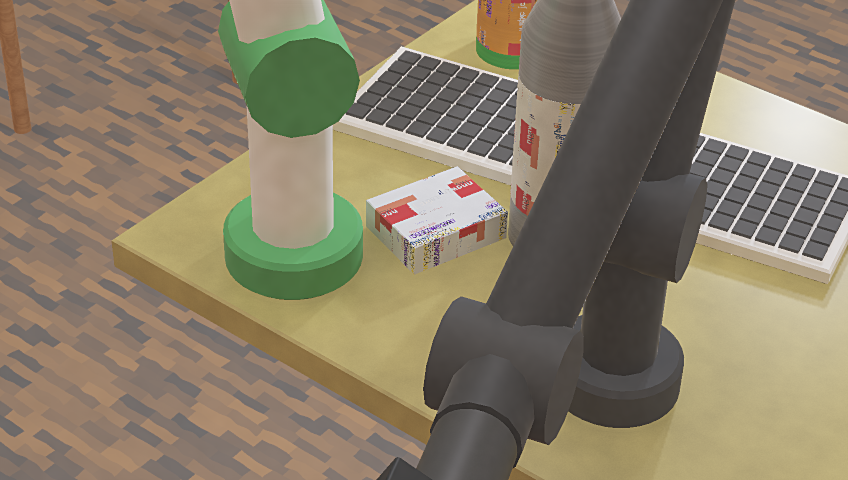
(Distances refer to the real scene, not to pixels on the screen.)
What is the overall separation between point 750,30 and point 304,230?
2006mm

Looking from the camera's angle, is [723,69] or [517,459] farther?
[723,69]

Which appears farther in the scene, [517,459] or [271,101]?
[271,101]

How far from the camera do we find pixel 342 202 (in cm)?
132.3

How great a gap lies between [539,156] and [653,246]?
19.9 centimetres

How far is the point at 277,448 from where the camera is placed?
2.267 metres

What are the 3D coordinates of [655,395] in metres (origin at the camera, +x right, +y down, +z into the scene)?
(0.158, 0.106, 1.170)

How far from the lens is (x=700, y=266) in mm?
1327

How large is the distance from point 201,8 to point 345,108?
1999mm

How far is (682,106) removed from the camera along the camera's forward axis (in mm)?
1093

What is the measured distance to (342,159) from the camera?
142.7 cm

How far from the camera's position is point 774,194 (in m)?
1.374

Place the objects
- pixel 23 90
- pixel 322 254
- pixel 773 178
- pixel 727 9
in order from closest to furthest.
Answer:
1. pixel 727 9
2. pixel 322 254
3. pixel 773 178
4. pixel 23 90

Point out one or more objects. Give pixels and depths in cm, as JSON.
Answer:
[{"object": "box", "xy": [436, 219], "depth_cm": 132.1}]

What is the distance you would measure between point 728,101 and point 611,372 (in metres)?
0.417

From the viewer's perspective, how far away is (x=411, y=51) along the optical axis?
153.4cm

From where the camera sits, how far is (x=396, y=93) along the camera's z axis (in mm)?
1475

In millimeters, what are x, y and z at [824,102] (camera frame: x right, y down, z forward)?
(686, -236, 2940)
